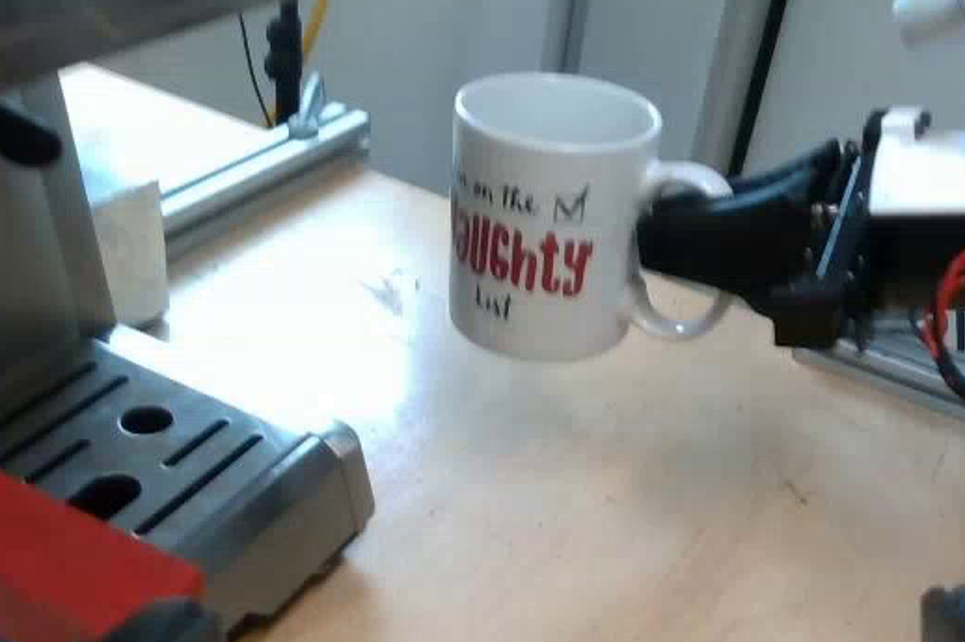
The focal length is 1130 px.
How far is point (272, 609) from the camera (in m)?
0.42
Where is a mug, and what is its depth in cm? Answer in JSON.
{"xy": [543, 227], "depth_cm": 42.5}
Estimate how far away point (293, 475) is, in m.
0.42
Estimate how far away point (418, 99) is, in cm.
154.1
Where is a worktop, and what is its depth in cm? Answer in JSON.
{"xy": [692, 562], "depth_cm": 49.7}
